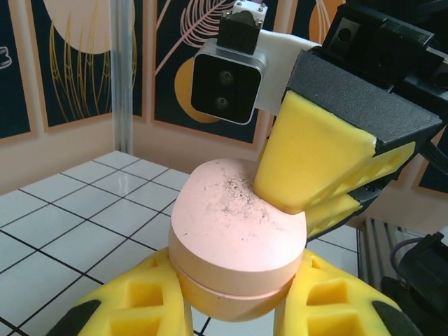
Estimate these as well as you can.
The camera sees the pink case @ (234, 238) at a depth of 7.0 cm.
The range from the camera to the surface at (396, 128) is 8.8 cm.
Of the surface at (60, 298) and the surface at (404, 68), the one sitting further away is the surface at (60, 298).
